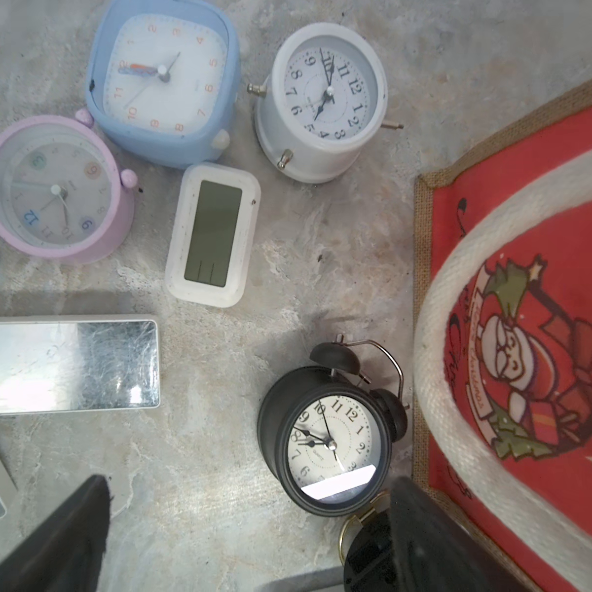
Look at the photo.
**Question:** After rotating the picture half a turn, is the black alarm clock seen at (330, 426) on the left or right of the pink round clock seen at (57, 198)?
a) right b) left
**Answer:** b) left

**Question:** If a waterline drawn on the image rose steadily from its bottom edge, which of the black alarm clock seen at (330, 426) or the pink round clock seen at (57, 198) would it reach last?
a) the black alarm clock b) the pink round clock
**Answer:** b) the pink round clock

**Question:** From the camera's view, which of right or left makes the statement 'the blue square clock seen at (163, 72) lies to the ___ of the black alarm clock seen at (330, 426)' untrue?
a) left b) right
**Answer:** b) right

**Question:** Nudge the pink round clock seen at (57, 198) a little rightward in the picture: are the blue square clock seen at (163, 72) and the pink round clock seen at (57, 198) then further apart or closer together?
a) further apart b) closer together
**Answer:** b) closer together

**Question:** Cropping slivers off the image's upper edge, which object is lost sooner, the pink round clock seen at (57, 198) or the black alarm clock seen at (330, 426)?
a) the pink round clock b) the black alarm clock
**Answer:** a) the pink round clock

